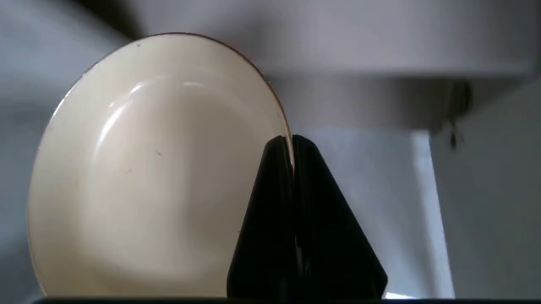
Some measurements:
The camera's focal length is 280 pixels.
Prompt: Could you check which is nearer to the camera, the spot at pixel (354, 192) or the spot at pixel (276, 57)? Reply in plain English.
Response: Comparing the spot at pixel (354, 192) and the spot at pixel (276, 57), the smaller distance from the camera belongs to the spot at pixel (276, 57).

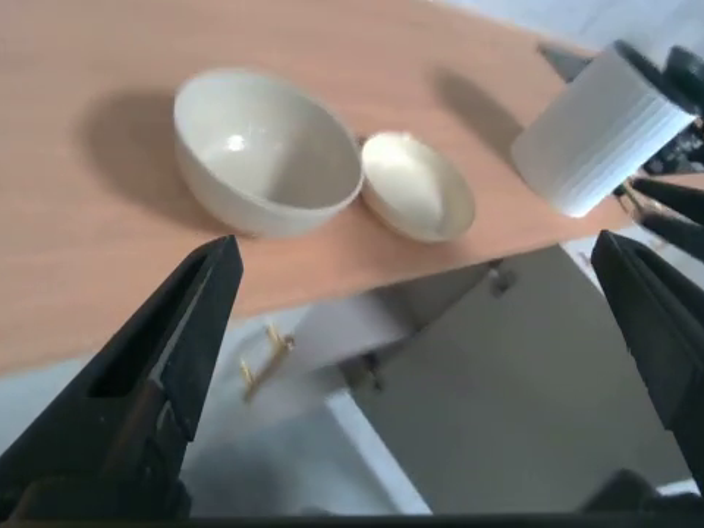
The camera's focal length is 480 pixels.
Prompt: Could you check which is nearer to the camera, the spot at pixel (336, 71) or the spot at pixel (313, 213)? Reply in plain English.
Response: Comparing the spot at pixel (336, 71) and the spot at pixel (313, 213), the smaller distance from the camera belongs to the spot at pixel (313, 213).

